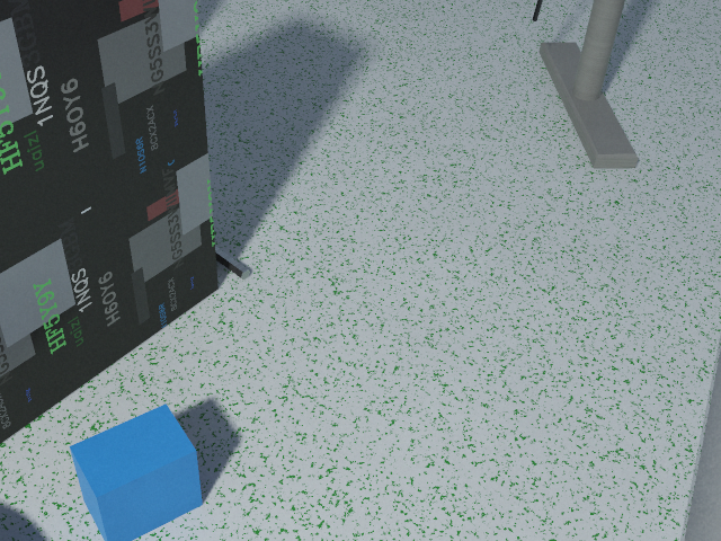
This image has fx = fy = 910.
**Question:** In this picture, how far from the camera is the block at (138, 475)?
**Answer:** Approx. 14.8 inches

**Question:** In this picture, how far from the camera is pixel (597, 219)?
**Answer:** Approx. 23.0 inches

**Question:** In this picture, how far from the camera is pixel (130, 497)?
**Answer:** Approx. 14.9 inches

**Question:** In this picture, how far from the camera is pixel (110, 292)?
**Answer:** Approx. 17.5 inches

